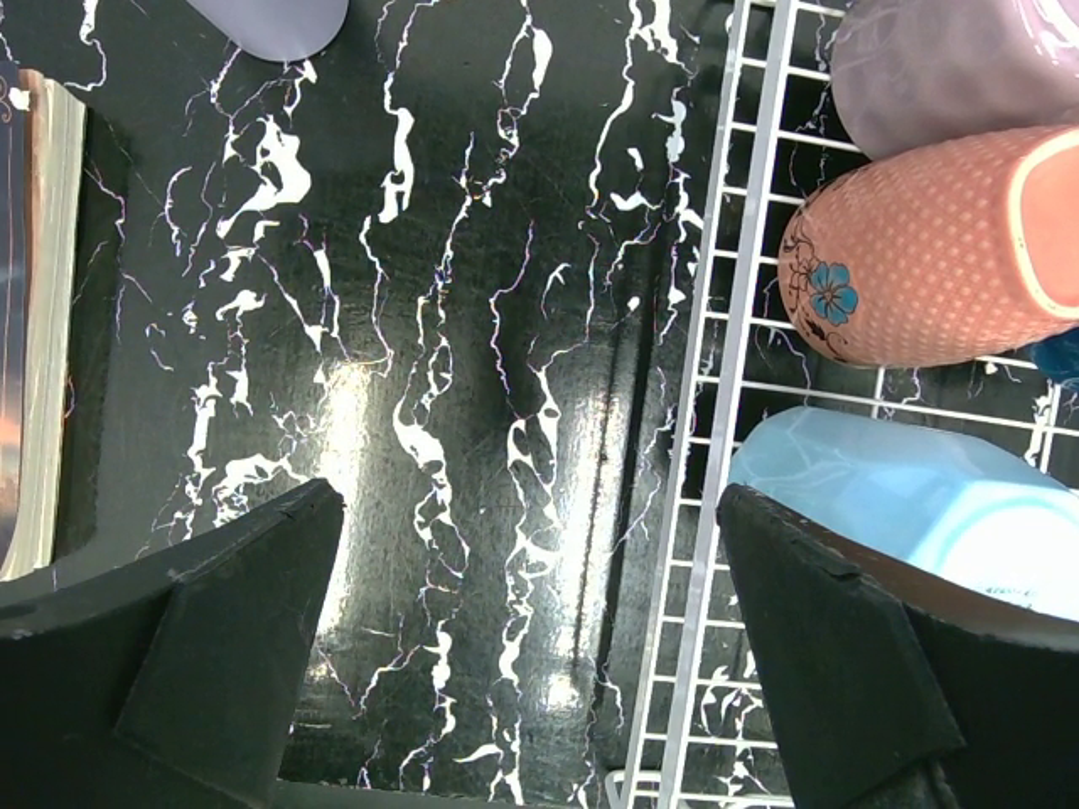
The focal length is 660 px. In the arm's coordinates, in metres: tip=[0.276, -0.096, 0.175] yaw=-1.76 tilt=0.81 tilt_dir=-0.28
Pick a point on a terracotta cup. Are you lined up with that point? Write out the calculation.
Terracotta cup: at (934, 257)
Spot straight below the gripper: (506, 429)
Gap right in the picture: about 0.122 m
Gap up in the picture: about 0.063 m
Picture right, in the arm's axes = (cos(yaw), sin(yaw)) = (cos(-1.76), sin(-1.76)) = (-0.188, -0.982)
Picture up, in the arm's axes = (-sin(yaw), cos(yaw)) = (0.982, -0.188)
Move = gap right * picture right + gap up * picture up = 0.122 * (-0.188, -0.982) + 0.063 * (0.982, -0.188) = (0.039, -0.132) m
New position = tip + move = (0.276, -0.096) + (0.039, -0.132) = (0.315, -0.228) m
Length of the move = sqrt(0.039^2 + (-0.132)^2) = 0.138 m
Lined up (within 0.02 m)? 0.138 >= 0.02, so no
